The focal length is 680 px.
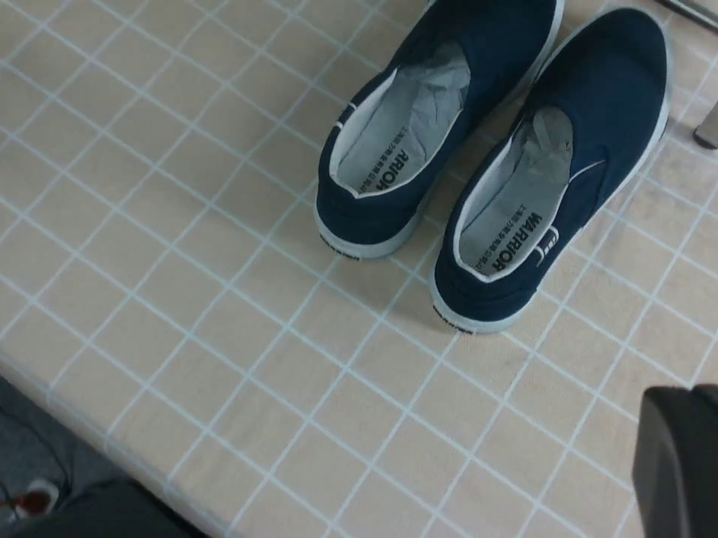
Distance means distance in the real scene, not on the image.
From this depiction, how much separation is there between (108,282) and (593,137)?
0.334 meters

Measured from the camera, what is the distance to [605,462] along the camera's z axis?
422 mm

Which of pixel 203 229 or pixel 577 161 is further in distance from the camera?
pixel 203 229

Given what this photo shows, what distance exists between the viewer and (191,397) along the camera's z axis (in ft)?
1.471

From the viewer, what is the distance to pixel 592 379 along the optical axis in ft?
1.448

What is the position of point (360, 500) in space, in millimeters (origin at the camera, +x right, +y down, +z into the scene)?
(1, 144, 421)

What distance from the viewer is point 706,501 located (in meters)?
0.076

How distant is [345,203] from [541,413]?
0.186 meters

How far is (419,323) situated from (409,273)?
1.43 inches

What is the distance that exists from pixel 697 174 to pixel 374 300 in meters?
0.259

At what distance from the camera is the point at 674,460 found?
3.41 inches

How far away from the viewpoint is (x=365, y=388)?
44.5cm

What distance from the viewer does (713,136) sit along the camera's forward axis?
0.489 meters

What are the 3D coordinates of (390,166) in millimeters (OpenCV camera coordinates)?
(21, -68, 449)

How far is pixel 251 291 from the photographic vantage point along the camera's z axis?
47.2 cm

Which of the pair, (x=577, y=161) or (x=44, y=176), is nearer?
(x=577, y=161)

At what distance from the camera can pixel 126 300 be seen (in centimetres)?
47.4

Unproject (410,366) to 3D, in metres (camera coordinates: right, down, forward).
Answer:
(0.035, 0.065, 0.449)

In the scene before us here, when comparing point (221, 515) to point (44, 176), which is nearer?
point (221, 515)

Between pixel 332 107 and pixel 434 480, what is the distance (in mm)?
282

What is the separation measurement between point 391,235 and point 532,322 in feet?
0.373
